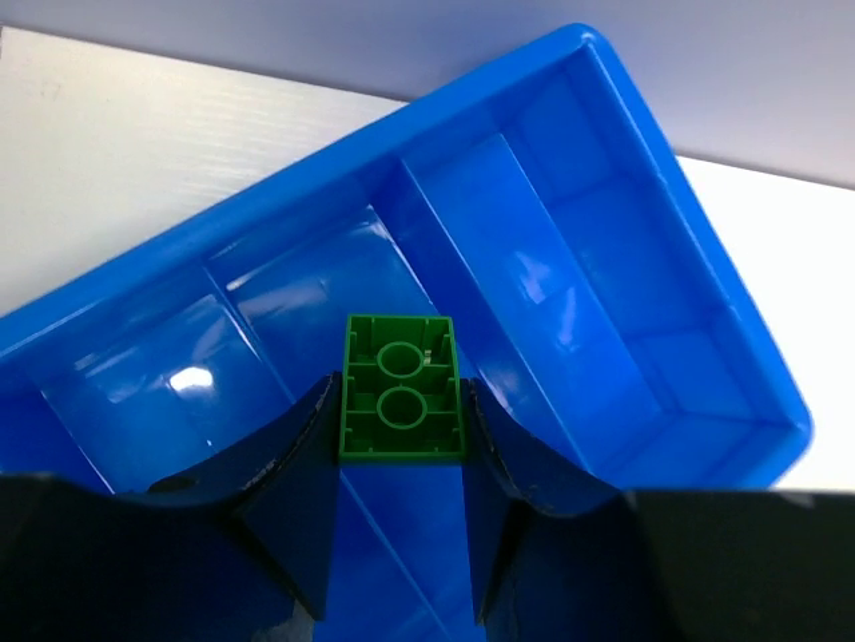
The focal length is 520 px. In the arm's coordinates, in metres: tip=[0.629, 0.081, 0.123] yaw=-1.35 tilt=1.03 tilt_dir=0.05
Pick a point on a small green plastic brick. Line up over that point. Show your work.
Small green plastic brick: pixel (398, 381)
Where the gripper would land: (404, 386)
Error right in the image ~ -0.004 m
Error up in the image ~ 0.001 m
Image right, in the arm's axes = (cos(yaw), sin(yaw)) = (cos(-1.35), sin(-1.35)) = (0.219, -0.976)
Image up, in the arm's axes = (-sin(yaw), cos(yaw)) = (0.976, 0.219)
Move = error right * image right + error up * image up = -0.004 * (0.219, -0.976) + 0.001 * (0.976, 0.219) = (0.000, 0.004) m
New position = tip + move = (0.629, 0.081) + (0.000, 0.004) = (0.629, 0.085) m
Distance to move = sqrt(0.000**2 + 0.004**2) = 0.004 m
Lined up to begin with (within 0.02 m)? 0.004 < 0.02, so yes
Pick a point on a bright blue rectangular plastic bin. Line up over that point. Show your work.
Bright blue rectangular plastic bin: pixel (575, 228)
Where the gripper would land: (404, 386)
Error right in the image ~ 0.106 m
Error up in the image ~ 0.081 m
Image right, in the arm's axes = (cos(yaw), sin(yaw)) = (cos(-1.35), sin(-1.35)) = (0.219, -0.976)
Image up, in the arm's axes = (-sin(yaw), cos(yaw)) = (0.976, 0.219)
Move = error right * image right + error up * image up = 0.106 * (0.219, -0.976) + 0.081 * (0.976, 0.219) = (0.102, -0.086) m
New position = tip + move = (0.629, 0.081) + (0.102, -0.086) = (0.731, -0.005) m
Distance to move = sqrt(0.102**2 + (-0.086)**2) = 0.133 m
Lined up to begin with (within 0.02 m)? 0.133 >= 0.02, so no
